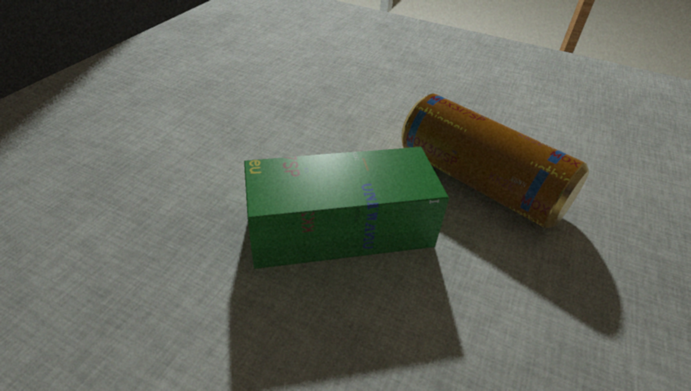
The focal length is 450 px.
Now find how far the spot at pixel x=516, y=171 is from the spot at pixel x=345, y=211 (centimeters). 12.9 centimetres
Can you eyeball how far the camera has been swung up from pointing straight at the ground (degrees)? 48°
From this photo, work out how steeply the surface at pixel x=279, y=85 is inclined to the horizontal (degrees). 0°
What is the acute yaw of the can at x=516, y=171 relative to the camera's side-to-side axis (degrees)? 43°
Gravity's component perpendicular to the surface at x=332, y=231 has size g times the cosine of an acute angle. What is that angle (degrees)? 90°
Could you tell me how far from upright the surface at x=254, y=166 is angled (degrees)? 90°
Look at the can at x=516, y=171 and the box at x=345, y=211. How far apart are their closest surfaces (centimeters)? 2.6 centimetres
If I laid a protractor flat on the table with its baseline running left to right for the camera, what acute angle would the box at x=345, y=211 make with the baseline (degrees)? 12°
